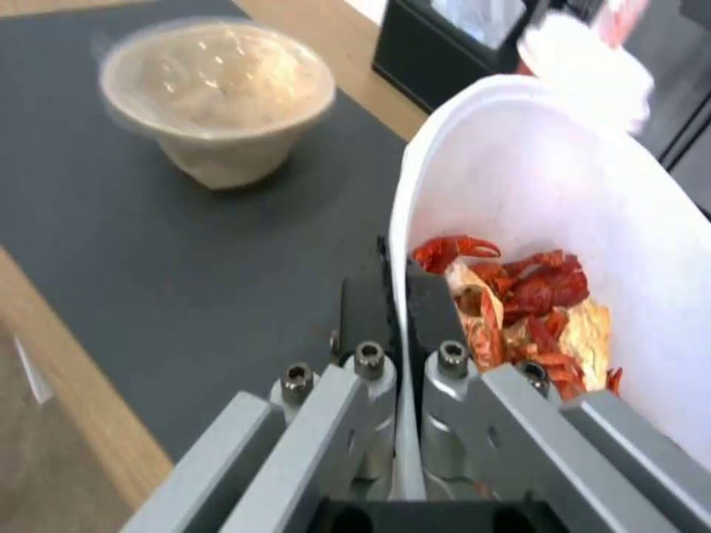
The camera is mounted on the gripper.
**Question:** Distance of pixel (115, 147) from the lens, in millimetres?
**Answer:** roughly 331 mm

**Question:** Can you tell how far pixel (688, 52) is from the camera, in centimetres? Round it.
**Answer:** roughly 204 cm

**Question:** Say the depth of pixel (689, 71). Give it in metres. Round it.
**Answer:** roughly 2.06 m

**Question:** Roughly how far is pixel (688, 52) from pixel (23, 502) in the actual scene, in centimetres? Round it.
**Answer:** roughly 314 cm

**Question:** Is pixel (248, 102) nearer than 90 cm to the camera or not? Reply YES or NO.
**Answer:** YES

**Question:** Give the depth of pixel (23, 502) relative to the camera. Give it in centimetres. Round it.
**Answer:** roughly 72 cm

